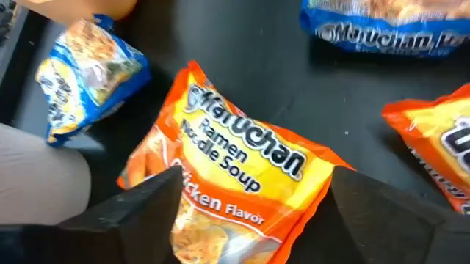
How far to go forward till I'm level with the orange Maruchan packet near [257, 171], in inches?
Answer:
The axial distance from the jaws to the orange Maruchan packet near [257, 171] is 0.9 in.
